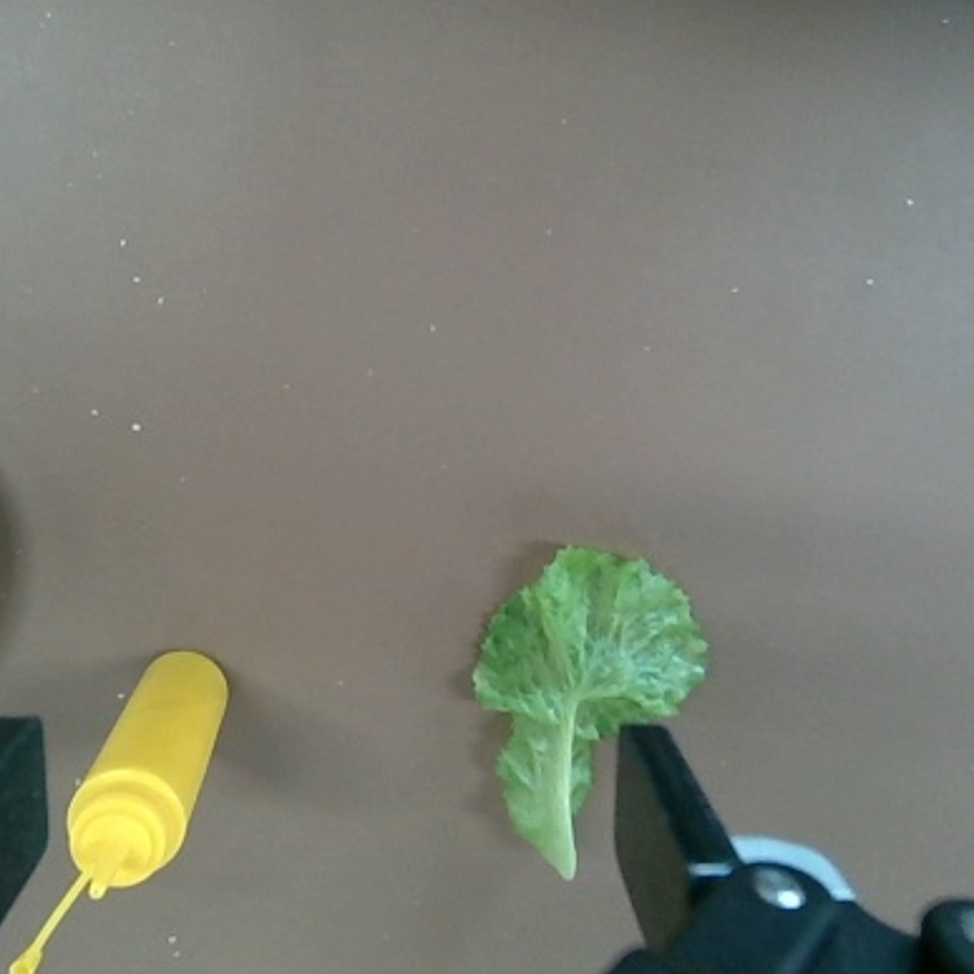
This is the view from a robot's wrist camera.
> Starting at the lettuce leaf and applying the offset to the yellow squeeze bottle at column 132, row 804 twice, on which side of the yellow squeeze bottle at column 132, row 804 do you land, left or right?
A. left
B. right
A.
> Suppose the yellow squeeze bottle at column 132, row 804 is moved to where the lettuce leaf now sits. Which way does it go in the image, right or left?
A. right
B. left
A.
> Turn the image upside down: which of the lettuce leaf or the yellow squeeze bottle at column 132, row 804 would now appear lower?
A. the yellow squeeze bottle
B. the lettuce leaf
B.
